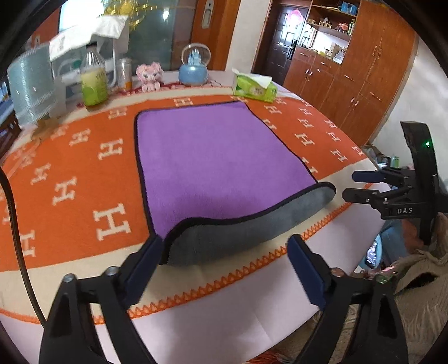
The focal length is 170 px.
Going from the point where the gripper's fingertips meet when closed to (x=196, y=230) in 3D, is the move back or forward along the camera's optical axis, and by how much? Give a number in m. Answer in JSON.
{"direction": "forward", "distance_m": 0.041}

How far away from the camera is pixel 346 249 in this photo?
0.22 metres

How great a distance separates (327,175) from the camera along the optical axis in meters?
0.32

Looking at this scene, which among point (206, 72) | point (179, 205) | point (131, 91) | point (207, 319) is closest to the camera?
point (207, 319)

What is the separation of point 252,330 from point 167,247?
0.13 meters

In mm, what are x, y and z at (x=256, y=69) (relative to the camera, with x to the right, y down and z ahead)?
(663, -2386, 2750)

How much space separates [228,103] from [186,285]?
1.371 feet

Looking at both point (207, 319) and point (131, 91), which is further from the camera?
point (131, 91)

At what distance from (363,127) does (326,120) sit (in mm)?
1321

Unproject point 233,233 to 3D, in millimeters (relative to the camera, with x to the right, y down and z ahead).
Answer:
(12, 48, 188)

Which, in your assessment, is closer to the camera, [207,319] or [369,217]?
[207,319]

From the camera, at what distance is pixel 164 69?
641mm

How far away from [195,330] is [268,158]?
28.7 centimetres

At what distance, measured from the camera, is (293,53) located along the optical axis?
2028mm

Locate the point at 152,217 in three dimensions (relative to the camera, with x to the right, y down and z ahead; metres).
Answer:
(-0.085, 0.033, 0.194)

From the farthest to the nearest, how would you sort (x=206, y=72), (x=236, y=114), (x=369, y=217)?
(x=206, y=72)
(x=236, y=114)
(x=369, y=217)

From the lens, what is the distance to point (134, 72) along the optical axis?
57.4 centimetres

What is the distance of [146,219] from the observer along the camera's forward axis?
0.19 metres

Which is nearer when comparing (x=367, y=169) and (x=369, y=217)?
(x=369, y=217)

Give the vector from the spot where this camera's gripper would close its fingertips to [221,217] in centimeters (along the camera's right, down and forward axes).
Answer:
(-0.1, -0.1, 8.3)

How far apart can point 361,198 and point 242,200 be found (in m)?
0.16

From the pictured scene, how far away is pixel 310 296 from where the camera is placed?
69mm

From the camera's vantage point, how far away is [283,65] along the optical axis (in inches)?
91.44

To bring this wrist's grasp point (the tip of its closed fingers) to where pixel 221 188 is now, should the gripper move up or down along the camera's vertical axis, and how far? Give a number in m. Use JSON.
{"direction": "up", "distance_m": 0.036}

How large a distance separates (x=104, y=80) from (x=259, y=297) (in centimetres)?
54.5

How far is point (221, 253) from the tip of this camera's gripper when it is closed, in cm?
5.5

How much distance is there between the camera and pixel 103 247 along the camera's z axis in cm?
16.0
